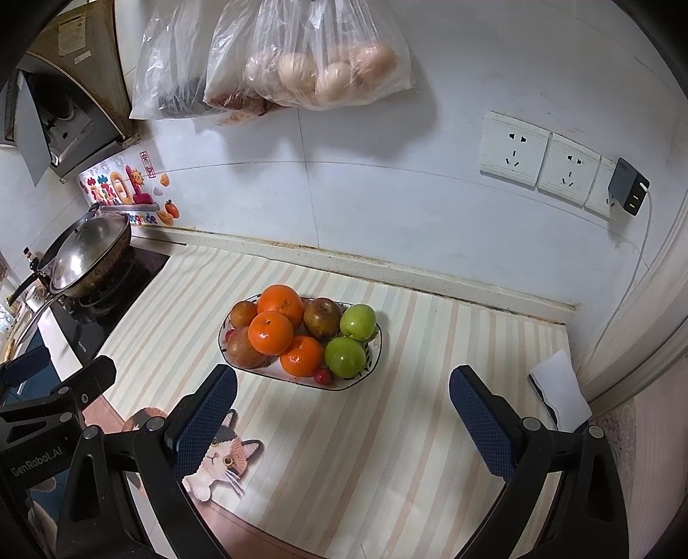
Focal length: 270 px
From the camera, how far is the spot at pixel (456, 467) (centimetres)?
Around 28.0 cm.

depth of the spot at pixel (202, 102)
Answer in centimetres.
Estimated at 23.7 cm.

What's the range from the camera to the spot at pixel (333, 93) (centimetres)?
Maybe 21.6 cm.

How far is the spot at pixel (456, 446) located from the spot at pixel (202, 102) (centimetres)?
I'd say 56.7 cm.

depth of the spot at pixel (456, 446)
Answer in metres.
Approximately 0.301 m.

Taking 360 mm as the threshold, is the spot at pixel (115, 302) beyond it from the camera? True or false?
True.

